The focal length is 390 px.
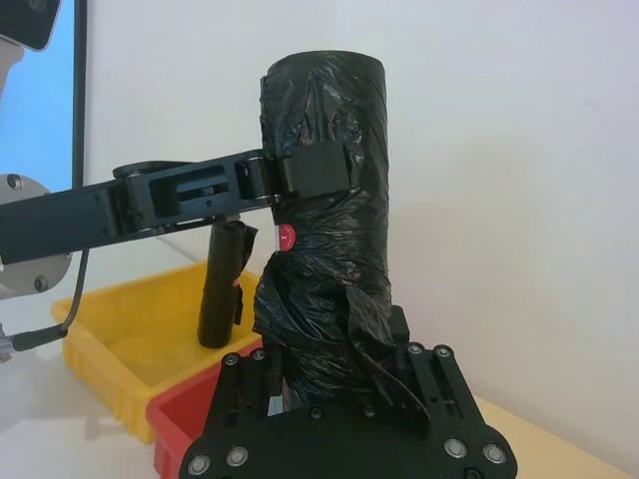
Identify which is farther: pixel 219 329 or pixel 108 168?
pixel 108 168

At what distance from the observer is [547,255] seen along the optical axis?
0.40 meters

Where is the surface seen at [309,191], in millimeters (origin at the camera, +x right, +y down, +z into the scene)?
(-4, -17, 139)

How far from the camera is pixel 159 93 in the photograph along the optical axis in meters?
0.68

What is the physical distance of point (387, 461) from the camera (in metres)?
0.10

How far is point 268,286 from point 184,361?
36.5 cm

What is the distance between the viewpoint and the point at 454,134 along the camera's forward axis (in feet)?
1.38

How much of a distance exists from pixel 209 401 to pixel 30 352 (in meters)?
0.21

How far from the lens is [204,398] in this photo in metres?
0.37

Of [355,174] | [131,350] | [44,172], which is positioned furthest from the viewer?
[44,172]

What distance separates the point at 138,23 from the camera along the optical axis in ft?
2.20

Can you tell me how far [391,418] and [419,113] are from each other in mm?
387

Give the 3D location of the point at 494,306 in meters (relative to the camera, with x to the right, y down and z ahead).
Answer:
(0.193, 0.075, 0.434)

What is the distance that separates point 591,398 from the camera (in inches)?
15.67

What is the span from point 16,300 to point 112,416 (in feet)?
0.77

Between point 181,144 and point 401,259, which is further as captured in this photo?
point 181,144

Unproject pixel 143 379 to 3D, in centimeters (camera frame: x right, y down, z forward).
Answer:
(-19.3, 15.2, 42.2)

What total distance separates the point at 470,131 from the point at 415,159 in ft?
0.22

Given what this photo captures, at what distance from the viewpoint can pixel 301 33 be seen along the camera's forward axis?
19.64 inches

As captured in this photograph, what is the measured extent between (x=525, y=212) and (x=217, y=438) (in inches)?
15.17

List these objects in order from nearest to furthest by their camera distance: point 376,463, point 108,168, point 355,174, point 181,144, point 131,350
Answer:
point 376,463, point 355,174, point 131,350, point 181,144, point 108,168

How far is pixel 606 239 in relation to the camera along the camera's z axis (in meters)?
0.36

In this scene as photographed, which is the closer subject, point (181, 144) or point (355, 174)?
point (355, 174)
